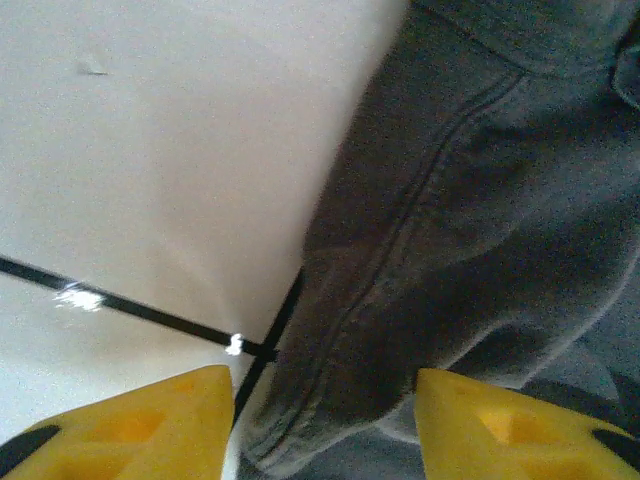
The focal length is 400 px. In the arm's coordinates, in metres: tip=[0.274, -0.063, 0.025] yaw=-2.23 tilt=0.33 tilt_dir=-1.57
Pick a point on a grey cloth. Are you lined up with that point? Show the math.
Grey cloth: pixel (474, 234)
Where the gripper would land: (318, 375)
Error right in the picture ~ 0.045 m
Error up in the picture ~ 0.032 m
Picture right, in the arm's axes = (cos(yaw), sin(yaw)) = (cos(-2.23), sin(-2.23)) = (-0.612, -0.790)
Picture up, in the arm's axes = (-sin(yaw), cos(yaw)) = (0.790, -0.612)
Move = error right * picture right + error up * picture up = 0.045 * (-0.612, -0.790) + 0.032 * (0.790, -0.612) = (-0.002, -0.055) m
Goal = tip + move = (0.274, -0.063) + (-0.002, -0.055) = (0.272, -0.118) m
Distance to move = sqrt((-0.002)**2 + (-0.055)**2) = 0.055 m
Lined up (within 0.02 m)? 0.055 >= 0.02, so no
